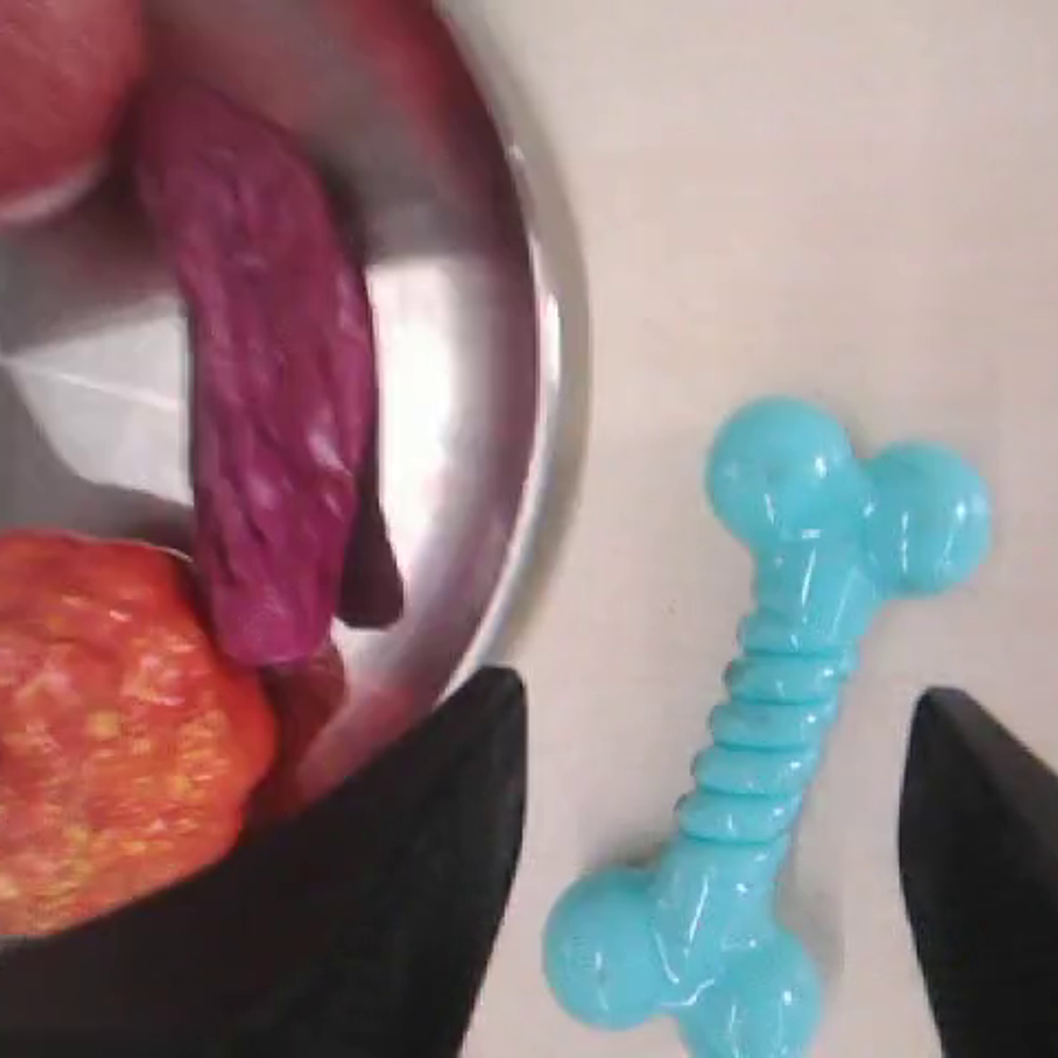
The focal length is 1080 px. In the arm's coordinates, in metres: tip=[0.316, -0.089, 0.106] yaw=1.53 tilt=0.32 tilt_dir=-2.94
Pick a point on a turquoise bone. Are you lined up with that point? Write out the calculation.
Turquoise bone: pixel (768, 741)
Where the gripper would land: (733, 606)
Error right in the image ≈ 0.008 m
Error up in the image ≈ -0.024 m
Image right, in the arm's axes = (cos(yaw), sin(yaw)) = (cos(1.53), sin(1.53)) = (0.041, 0.999)
Image up, in the arm's axes = (-sin(yaw), cos(yaw)) = (-0.999, 0.041)
Move = error right × image right + error up × image up = 0.008 × (0.041, 0.999) + (-0.024) × (-0.999, 0.041) = (0.024, 0.007) m
Goal = tip + move = (0.316, -0.089) + (0.024, 0.007) = (0.340, -0.082) m
Length of the move = √(0.024² + 0.007²) = 0.025 m
Lined up (within 0.02 m)? 0.025 ≥ 0.02, so no
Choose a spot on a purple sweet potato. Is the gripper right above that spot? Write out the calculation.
Purple sweet potato: pixel (258, 373)
Where the gripper would land: (733, 606)
Error right in the image ≈ -0.095 m
Error up in the image ≈ 0.049 m
Image right, in the arm's axes = (cos(yaw), sin(yaw)) = (cos(1.53), sin(1.53)) = (0.041, 0.999)
Image up, in the arm's axes = (-sin(yaw), cos(yaw)) = (-0.999, 0.041)
Move = error right × image right + error up × image up = -0.095 × (0.041, 0.999) + 0.049 × (-0.999, 0.041) = (-0.053, -0.093) m
Goal = tip + move = (0.316, -0.089) + (-0.053, -0.093) = (0.263, -0.182) m
Length of the move = √((-0.053)² + (-0.093)²) = 0.107 m
Lined up (within 0.02 m)? 0.107 ≥ 0.02, so no
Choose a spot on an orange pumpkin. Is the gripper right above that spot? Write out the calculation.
Orange pumpkin: pixel (91, 741)
Where the gripper would land: (733, 606)
Error right in the image ≈ -0.117 m
Error up in the image ≈ -0.021 m
Image right, in the arm's axes = (cos(yaw), sin(yaw)) = (cos(1.53), sin(1.53)) = (0.041, 0.999)
Image up, in the arm's axes = (-sin(yaw), cos(yaw)) = (-0.999, 0.041)
Move = error right × image right + error up × image up = -0.117 × (0.041, 0.999) + (-0.021) × (-0.999, 0.041) = (0.016, -0.118) m
Goal = tip + move = (0.316, -0.089) + (0.016, -0.118) = (0.332, -0.207) m
Length of the move = √(0.016² + (-0.118)²) = 0.119 m
Lined up (within 0.02 m)? 0.119 ≥ 0.02, so no
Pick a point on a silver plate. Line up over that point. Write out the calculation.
Silver plate: pixel (532, 329)
Where the gripper would land: (733, 606)
Error right in the image ≈ -0.047 m
Error up in the image ≈ 0.062 m
Image right, in the arm's axes = (cos(yaw), sin(yaw)) = (cos(1.53), sin(1.53)) = (0.041, 0.999)
Image up, in the arm's axes = (-sin(yaw), cos(yaw)) = (-0.999, 0.041)
Move = error right × image right + error up × image up = -0.047 × (0.041, 0.999) + 0.062 × (-0.999, 0.041) = (-0.064, -0.044) m
Goal = tip + move = (0.316, -0.089) + (-0.064, -0.044) = (0.252, -0.133) m
Length of the move = √((-0.064)² + (-0.044)²) = 0.078 m
Lined up to begin with (within 0.02 m)? 0.078 ≥ 0.02, so no
